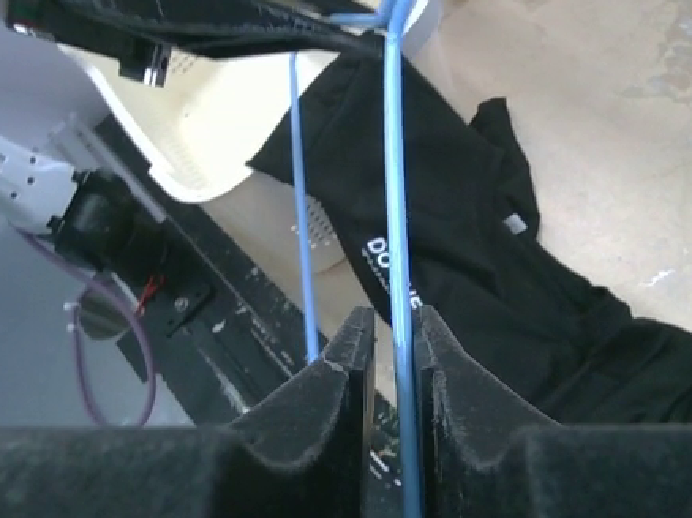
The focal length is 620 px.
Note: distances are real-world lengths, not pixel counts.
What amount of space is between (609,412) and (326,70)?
320 mm

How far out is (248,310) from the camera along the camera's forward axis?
64.4 centimetres

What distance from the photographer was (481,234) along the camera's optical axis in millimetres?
478

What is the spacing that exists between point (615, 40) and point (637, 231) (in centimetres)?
21.5

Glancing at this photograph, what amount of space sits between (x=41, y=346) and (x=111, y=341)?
0.099 metres

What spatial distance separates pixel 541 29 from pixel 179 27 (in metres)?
0.536

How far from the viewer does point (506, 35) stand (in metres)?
0.657

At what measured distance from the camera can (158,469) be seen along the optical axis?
0.112 ft

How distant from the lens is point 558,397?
438mm

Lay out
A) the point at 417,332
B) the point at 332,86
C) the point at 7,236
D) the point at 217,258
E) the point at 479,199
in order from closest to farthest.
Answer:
the point at 417,332 → the point at 332,86 → the point at 479,199 → the point at 217,258 → the point at 7,236

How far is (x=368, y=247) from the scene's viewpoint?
0.466 meters

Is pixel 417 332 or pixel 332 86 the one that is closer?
pixel 417 332

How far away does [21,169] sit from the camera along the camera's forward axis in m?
0.555

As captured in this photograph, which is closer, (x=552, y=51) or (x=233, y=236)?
(x=552, y=51)

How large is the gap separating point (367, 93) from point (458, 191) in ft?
0.342

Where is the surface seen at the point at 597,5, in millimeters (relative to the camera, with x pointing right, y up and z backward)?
(265, 268, -626)

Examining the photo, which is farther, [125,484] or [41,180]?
[41,180]

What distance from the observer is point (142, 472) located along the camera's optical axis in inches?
1.34

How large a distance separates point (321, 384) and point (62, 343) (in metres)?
0.700

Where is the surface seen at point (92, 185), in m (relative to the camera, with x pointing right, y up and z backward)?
(-0.236, 0.069, -0.597)

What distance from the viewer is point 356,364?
0.103 metres

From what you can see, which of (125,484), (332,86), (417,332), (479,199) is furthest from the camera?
(479,199)

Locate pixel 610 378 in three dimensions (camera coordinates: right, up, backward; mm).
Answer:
(197, -89, -447)
